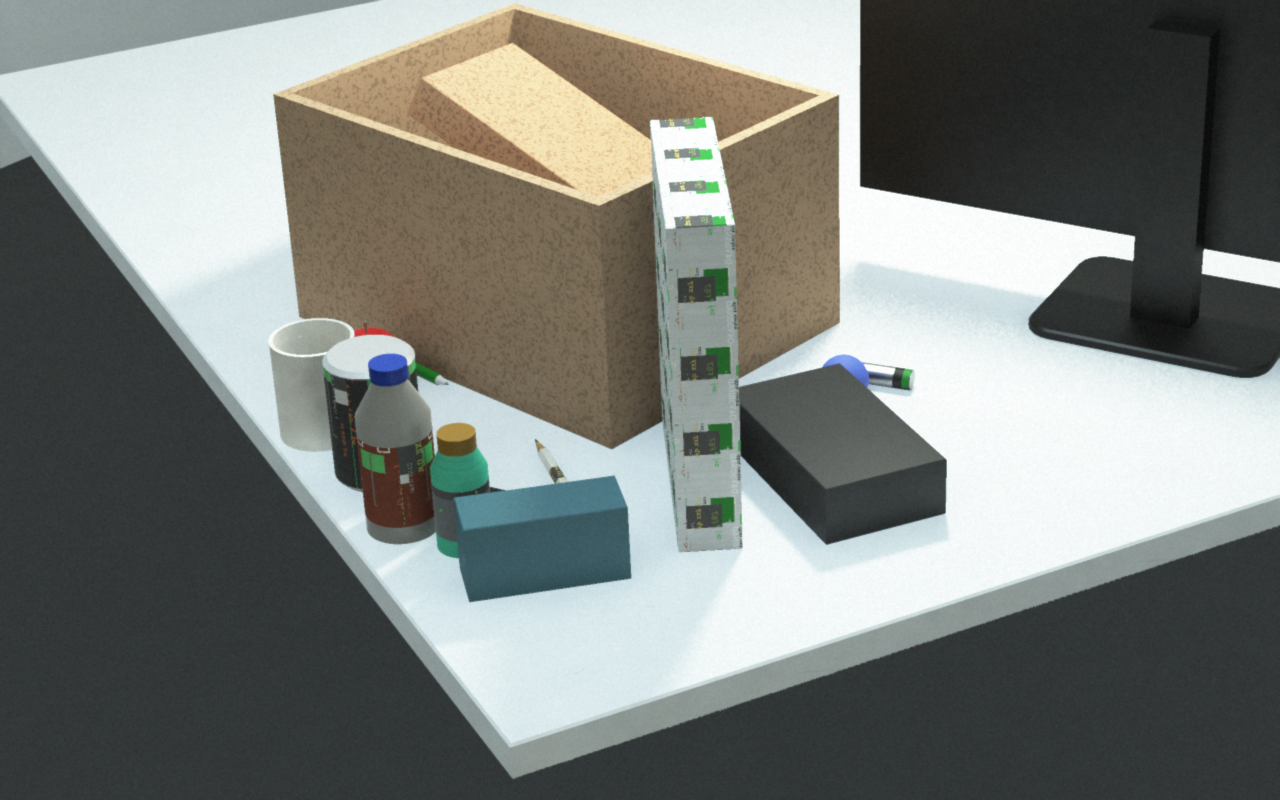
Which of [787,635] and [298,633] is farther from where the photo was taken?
[298,633]

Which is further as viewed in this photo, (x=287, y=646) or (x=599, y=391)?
(x=287, y=646)

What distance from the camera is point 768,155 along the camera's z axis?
209.2 cm

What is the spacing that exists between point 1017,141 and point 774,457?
0.44 m

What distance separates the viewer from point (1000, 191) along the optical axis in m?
2.25

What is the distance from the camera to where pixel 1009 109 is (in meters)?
2.21

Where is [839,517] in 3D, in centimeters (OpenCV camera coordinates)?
(15.3, 9.0, 190.1)

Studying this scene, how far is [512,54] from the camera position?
2231 millimetres

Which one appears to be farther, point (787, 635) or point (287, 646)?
point (287, 646)

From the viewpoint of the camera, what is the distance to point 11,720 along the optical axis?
9.585 feet

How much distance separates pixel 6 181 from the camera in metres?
4.38

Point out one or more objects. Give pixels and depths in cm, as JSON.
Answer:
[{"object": "box", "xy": [531, 122], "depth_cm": 214.7}]

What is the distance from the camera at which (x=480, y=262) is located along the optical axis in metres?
2.08

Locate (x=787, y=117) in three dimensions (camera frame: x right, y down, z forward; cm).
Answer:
(12.5, -23.9, 209.8)

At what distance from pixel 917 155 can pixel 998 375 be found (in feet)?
0.82

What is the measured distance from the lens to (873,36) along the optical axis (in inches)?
88.42

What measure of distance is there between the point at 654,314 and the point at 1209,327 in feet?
1.67

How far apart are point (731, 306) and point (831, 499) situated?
0.600ft
